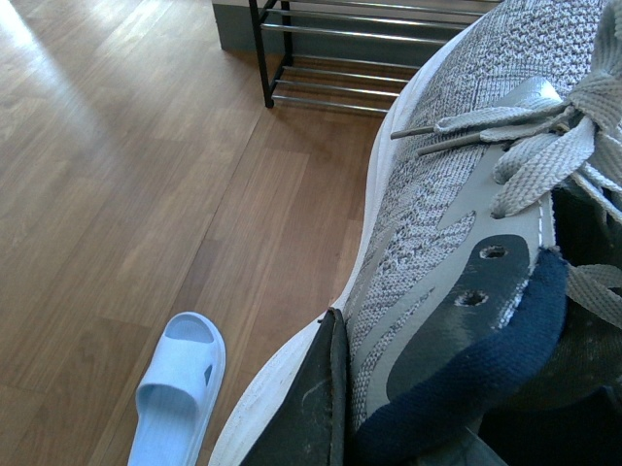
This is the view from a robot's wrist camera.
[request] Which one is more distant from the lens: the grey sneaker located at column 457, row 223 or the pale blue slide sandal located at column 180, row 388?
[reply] the pale blue slide sandal
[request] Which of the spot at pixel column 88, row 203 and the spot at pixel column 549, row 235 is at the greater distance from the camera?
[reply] the spot at pixel column 88, row 203
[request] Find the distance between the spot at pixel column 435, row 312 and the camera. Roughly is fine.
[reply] around 68 mm
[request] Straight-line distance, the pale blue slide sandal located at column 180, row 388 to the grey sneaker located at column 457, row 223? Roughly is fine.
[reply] around 491 mm
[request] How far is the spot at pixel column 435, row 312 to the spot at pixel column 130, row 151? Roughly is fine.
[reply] around 841 mm
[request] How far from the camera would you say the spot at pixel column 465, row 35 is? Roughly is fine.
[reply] around 151 mm
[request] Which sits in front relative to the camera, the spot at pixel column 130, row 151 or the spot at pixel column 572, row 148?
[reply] the spot at pixel column 572, row 148
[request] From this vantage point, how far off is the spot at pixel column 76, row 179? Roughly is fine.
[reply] around 753 mm
